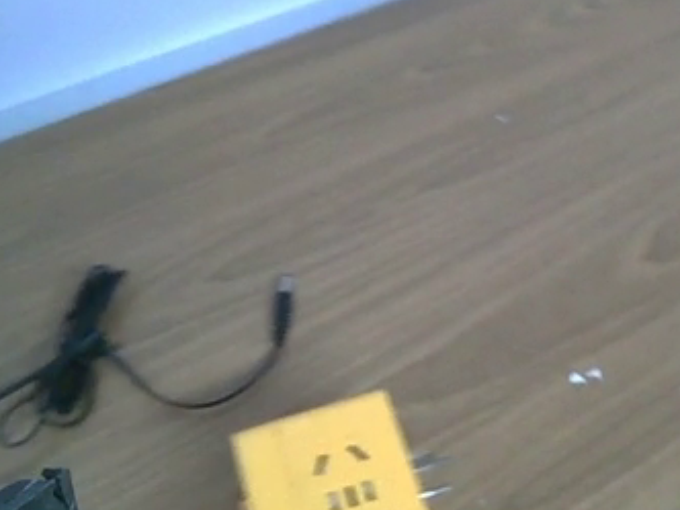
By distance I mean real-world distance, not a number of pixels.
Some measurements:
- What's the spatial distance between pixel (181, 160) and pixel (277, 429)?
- 7.3 inches.
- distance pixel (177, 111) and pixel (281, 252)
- 4.2 inches.
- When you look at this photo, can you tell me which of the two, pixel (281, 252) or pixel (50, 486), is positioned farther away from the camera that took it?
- Pixel (281, 252).
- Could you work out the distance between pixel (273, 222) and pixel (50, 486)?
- 12.7 inches.
